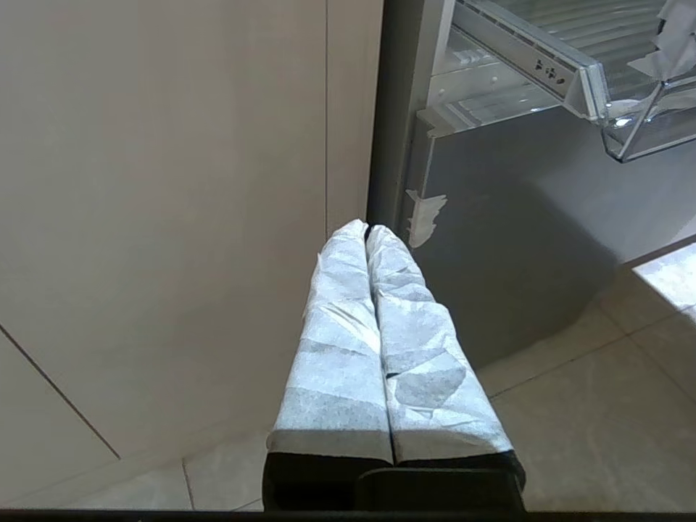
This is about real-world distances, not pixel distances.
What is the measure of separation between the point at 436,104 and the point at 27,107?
0.45 meters

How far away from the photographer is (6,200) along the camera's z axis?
47.4cm

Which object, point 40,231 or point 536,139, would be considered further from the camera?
point 536,139

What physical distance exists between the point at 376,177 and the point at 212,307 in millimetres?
318

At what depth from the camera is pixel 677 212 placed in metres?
1.23

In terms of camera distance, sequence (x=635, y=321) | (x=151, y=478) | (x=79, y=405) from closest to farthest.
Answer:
(x=79, y=405) → (x=151, y=478) → (x=635, y=321)

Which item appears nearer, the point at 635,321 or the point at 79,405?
the point at 79,405

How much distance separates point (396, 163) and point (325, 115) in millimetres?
128

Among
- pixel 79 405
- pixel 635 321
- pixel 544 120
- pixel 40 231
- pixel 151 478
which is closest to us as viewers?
pixel 40 231

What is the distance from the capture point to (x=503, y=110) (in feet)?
1.98

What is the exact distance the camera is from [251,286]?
733 millimetres

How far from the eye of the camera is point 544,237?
2.794ft

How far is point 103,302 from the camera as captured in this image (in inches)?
24.66

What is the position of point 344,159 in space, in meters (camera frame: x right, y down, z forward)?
(-0.008, -0.136, 0.640)

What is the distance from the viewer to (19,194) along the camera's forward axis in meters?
0.47

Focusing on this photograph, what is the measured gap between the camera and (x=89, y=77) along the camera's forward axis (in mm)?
431

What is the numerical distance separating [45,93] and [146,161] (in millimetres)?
115

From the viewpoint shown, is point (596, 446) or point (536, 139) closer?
point (536, 139)

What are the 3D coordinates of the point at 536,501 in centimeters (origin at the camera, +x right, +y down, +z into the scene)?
(39.4, 50.5, 102.8)

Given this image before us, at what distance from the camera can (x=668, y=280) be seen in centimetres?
141.4

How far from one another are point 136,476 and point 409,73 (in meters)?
0.97

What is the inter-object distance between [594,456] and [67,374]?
42.85 inches

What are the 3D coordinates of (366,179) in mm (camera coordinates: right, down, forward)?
(23, -117, 684)
